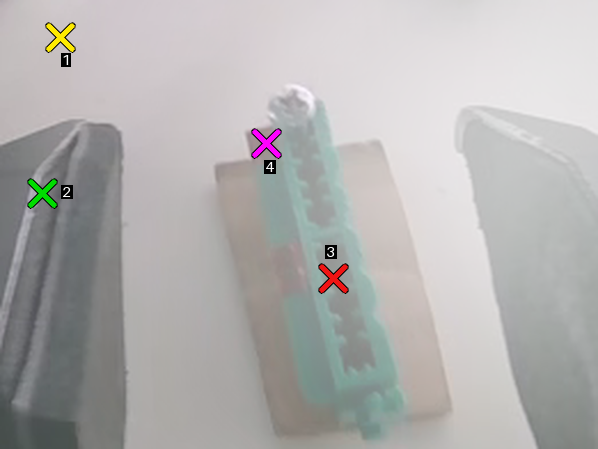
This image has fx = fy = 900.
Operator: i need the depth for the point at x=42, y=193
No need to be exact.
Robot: About 3 inches.
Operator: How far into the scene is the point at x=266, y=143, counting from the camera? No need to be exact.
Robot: About 5 inches.
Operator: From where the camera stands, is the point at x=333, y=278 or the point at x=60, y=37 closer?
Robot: The point at x=333, y=278.
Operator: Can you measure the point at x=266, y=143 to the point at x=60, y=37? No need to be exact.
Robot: About 2 inches.
